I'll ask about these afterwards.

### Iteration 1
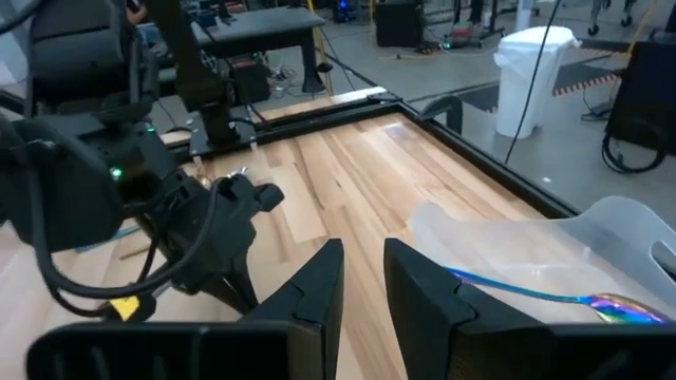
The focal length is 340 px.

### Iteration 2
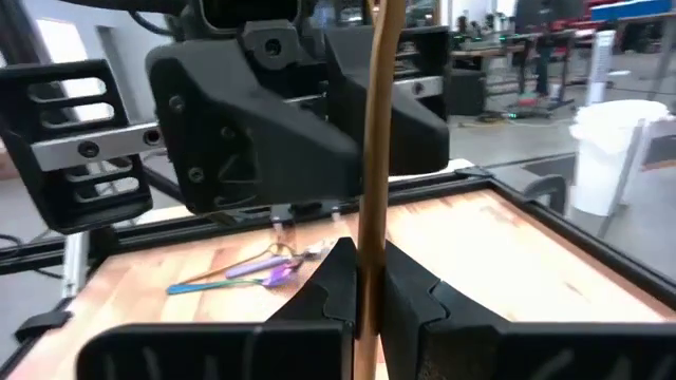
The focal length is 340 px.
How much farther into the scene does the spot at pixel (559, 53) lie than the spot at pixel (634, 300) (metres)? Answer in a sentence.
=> The camera's distance to the spot at pixel (559, 53) is greater than its distance to the spot at pixel (634, 300) by 3.77 meters.
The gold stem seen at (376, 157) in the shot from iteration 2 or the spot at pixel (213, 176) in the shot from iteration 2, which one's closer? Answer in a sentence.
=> From the camera's viewpoint, the closer of the spot at pixel (213, 176) in the shot from iteration 2 and the gold stem seen at (376, 157) in the shot from iteration 2 is the gold stem seen at (376, 157) in the shot from iteration 2.
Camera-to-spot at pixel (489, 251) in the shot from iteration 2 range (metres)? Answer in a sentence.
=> Relative to the camera, the spot at pixel (489, 251) in the shot from iteration 2 sits at a depth of 0.49 meters.
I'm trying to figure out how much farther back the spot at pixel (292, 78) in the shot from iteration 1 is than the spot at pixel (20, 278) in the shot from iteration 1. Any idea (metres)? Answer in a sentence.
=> The additional distance from the camera to the spot at pixel (292, 78) in the shot from iteration 1, beyond the spot at pixel (20, 278) in the shot from iteration 1, is 3.24 meters.
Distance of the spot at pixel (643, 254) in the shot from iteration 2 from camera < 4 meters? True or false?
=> true
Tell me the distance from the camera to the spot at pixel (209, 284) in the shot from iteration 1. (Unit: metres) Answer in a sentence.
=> The camera sees the spot at pixel (209, 284) in the shot from iteration 1 at a depth of 0.29 meters.
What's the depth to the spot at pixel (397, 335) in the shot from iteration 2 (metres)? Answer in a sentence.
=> The spot at pixel (397, 335) in the shot from iteration 2 has a depth from the camera of 0.08 meters.
